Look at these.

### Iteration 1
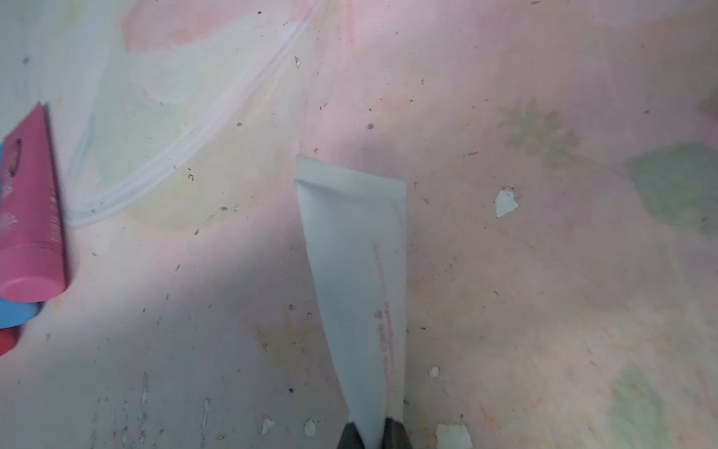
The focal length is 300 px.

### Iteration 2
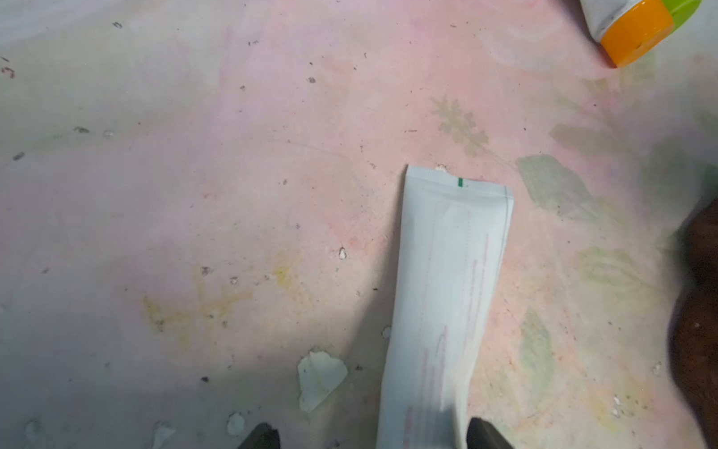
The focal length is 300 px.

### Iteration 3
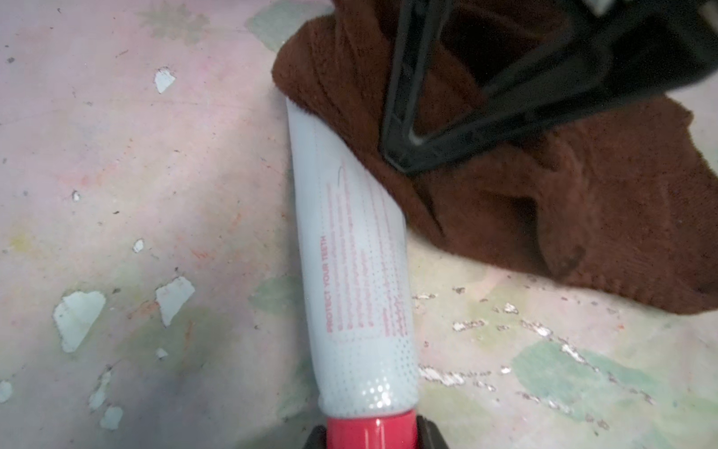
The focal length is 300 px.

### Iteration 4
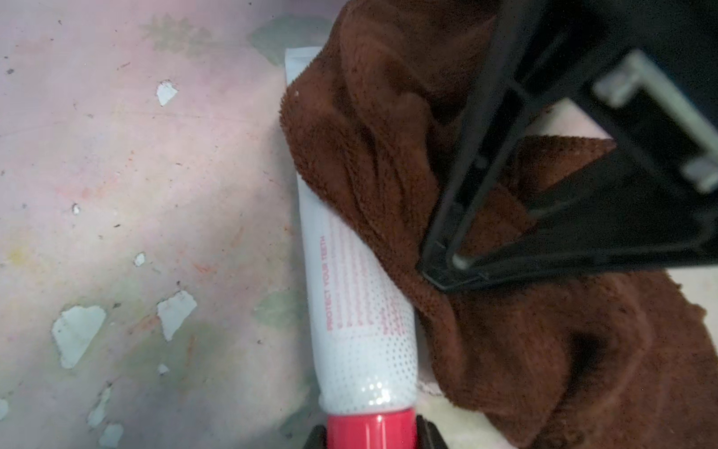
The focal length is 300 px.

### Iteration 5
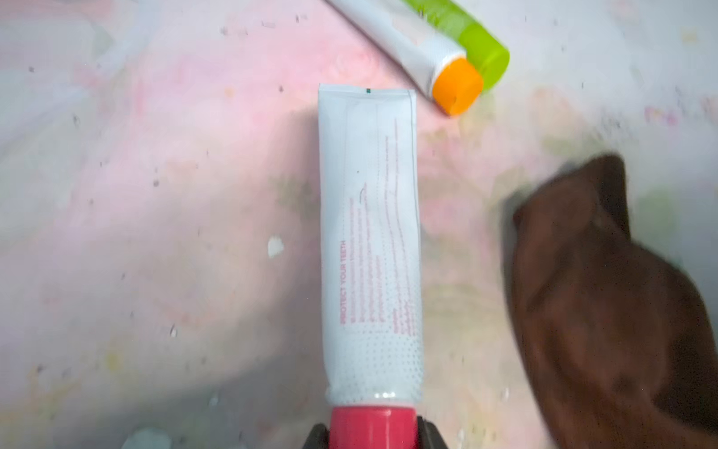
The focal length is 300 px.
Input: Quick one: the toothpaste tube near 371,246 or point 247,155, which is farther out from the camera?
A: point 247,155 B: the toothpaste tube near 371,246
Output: A: point 247,155
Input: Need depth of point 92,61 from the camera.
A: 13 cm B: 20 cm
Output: B: 20 cm
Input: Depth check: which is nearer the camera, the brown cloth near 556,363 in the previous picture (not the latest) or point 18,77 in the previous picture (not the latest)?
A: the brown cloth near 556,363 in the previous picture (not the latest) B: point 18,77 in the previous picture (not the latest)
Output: A: the brown cloth near 556,363 in the previous picture (not the latest)
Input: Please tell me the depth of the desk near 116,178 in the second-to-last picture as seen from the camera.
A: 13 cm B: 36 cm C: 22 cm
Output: A: 13 cm
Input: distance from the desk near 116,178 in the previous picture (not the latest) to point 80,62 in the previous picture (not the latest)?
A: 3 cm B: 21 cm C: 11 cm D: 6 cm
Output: D: 6 cm
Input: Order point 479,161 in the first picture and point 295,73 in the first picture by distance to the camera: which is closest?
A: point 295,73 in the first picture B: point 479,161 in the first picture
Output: B: point 479,161 in the first picture
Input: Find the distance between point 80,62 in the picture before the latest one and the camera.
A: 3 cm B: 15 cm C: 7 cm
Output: B: 15 cm
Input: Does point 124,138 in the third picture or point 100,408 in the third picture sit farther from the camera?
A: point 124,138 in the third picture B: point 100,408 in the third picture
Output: A: point 124,138 in the third picture
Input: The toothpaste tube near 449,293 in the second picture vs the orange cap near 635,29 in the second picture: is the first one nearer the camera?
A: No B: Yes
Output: B: Yes
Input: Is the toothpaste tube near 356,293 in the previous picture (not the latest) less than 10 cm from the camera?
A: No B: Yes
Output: B: Yes
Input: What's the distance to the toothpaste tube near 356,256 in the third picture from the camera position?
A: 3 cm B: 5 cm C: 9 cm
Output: C: 9 cm
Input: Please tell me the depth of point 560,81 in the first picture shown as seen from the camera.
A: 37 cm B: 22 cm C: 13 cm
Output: C: 13 cm
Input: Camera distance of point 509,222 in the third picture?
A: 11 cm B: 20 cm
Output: A: 11 cm
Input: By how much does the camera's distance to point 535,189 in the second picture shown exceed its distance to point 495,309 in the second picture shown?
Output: 2 cm
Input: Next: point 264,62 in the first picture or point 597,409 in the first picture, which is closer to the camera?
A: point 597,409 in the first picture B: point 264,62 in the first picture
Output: A: point 597,409 in the first picture
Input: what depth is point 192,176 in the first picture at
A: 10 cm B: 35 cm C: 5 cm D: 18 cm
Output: D: 18 cm
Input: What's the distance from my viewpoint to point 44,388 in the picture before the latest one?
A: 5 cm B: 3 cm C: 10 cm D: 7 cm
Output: C: 10 cm
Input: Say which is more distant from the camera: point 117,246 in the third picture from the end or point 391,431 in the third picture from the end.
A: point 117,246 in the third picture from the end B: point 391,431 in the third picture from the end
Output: A: point 117,246 in the third picture from the end
